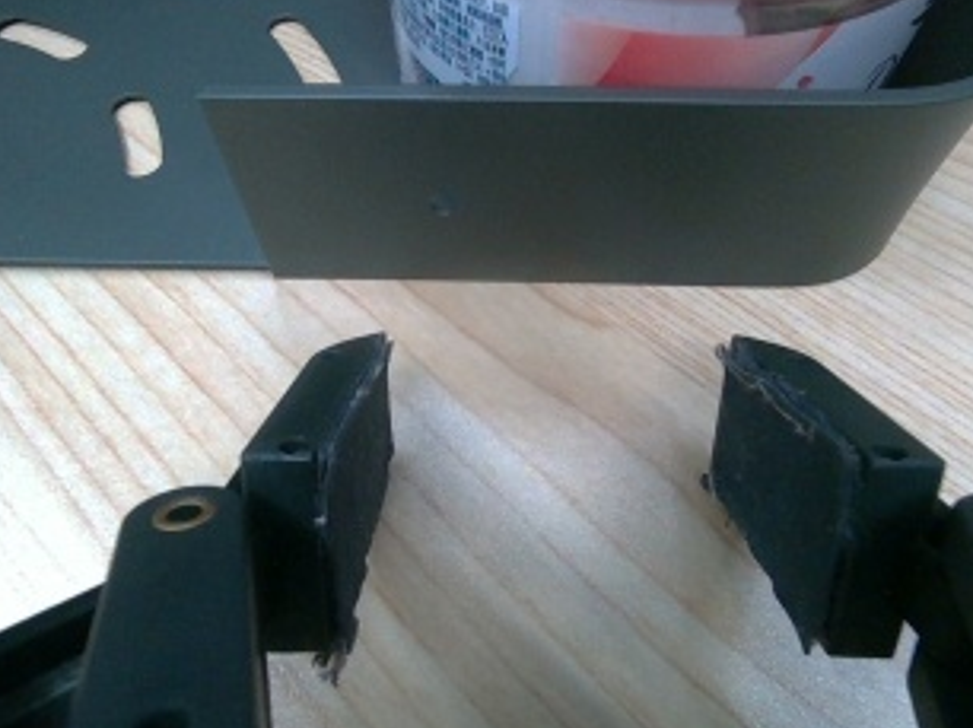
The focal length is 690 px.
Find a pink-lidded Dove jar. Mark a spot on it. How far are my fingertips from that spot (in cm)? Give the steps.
Where the fingertips would meet: at (540, 402), depth ≈ 11.2 cm
Pink-lidded Dove jar: at (707, 36), depth ≈ 8.8 cm
Forward = object depth − fingertip depth = 8.8 − 11.2 = -2.4 cm
Right of the fingertips ≈ 1.9 cm
Down from the fingertips ≈ -4.8 cm
Total distance = √(forward² + right² + down²) = √((-2.4)² + 1.9² + (-4.8)²) = 5.7 cm
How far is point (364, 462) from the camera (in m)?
0.080
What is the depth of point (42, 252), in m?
0.129
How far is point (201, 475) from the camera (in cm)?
10.9
